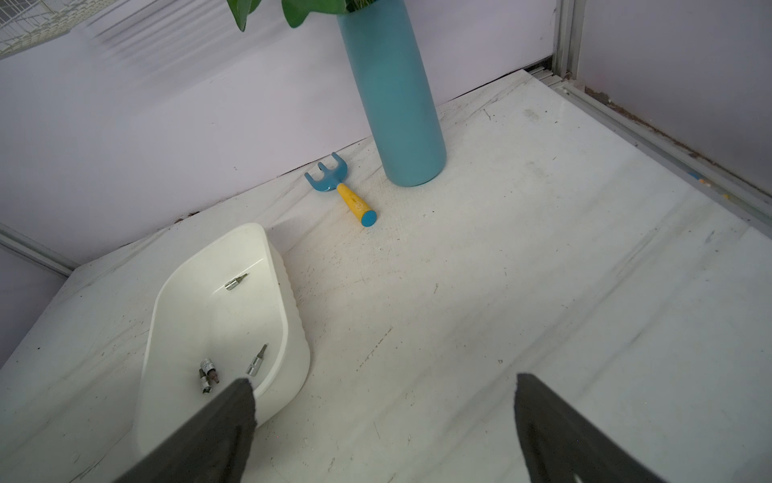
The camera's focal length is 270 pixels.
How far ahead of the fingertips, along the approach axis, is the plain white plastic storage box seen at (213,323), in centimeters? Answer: 22.8 centimeters
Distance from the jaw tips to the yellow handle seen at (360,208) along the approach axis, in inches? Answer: 11.9 inches
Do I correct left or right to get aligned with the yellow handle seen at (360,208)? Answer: left
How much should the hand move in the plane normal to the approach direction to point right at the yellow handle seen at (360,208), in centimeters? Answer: 3.3 centimeters to the left; 5.3 centimeters down
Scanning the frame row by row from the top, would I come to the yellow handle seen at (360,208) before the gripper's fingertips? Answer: yes
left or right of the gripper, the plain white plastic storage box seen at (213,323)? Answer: left
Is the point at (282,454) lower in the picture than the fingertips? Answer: yes
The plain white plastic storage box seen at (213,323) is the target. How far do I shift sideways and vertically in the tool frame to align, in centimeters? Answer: 24.2 centimeters to the left; 18.7 centimeters down
